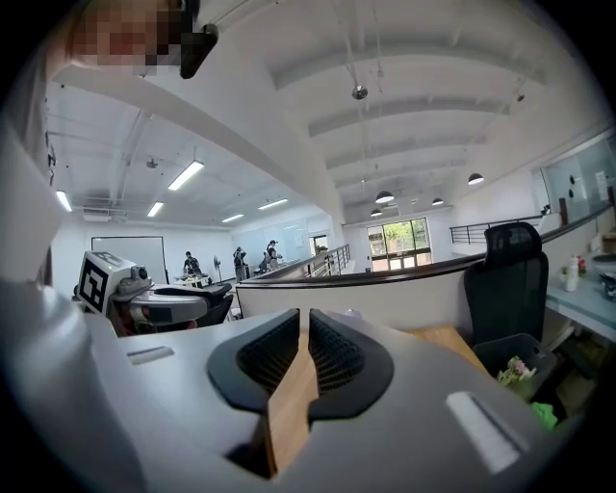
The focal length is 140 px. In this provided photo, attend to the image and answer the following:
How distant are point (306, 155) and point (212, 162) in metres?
2.434

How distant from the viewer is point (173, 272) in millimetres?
3970

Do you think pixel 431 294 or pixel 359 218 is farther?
pixel 359 218

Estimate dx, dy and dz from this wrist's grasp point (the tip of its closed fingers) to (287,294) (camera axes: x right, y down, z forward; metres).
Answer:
(-0.107, 0.252, 0.679)

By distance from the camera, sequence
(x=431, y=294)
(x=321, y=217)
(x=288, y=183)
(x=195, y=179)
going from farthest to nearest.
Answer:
(x=321, y=217)
(x=195, y=179)
(x=288, y=183)
(x=431, y=294)

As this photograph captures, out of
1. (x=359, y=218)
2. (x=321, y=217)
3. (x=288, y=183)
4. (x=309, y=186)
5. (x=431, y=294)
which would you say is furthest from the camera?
(x=359, y=218)

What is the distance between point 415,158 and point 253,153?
17.069ft

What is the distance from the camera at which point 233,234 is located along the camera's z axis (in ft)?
20.495

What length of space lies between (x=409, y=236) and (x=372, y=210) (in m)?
1.987

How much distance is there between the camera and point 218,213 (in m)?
6.075

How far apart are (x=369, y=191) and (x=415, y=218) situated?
2.384 meters

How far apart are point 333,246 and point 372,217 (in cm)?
253.1

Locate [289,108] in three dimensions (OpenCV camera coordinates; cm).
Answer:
(-33.7, -244.1, 212.0)

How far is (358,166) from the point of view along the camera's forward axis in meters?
4.233

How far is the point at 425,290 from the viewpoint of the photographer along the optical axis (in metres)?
0.525

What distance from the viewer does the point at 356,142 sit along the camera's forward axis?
11.018ft

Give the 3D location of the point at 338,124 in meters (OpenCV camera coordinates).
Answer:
(0.675, -2.528, 2.642)

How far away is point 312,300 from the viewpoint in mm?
726

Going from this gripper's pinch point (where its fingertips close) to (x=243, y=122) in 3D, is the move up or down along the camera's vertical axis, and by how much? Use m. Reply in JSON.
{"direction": "up", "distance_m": 1.109}

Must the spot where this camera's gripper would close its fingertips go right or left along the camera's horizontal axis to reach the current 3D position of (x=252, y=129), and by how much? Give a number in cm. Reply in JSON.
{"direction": "left", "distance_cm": 51.9}

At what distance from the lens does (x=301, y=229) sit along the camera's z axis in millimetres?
5419

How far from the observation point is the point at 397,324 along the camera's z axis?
1.846 feet

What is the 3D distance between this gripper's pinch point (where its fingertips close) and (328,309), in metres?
0.665

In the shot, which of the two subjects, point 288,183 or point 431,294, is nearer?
point 431,294

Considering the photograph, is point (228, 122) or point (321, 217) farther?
point (321, 217)

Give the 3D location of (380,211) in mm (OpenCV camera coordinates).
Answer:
(3173, -1254, 5831)

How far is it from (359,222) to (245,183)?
485.2 centimetres
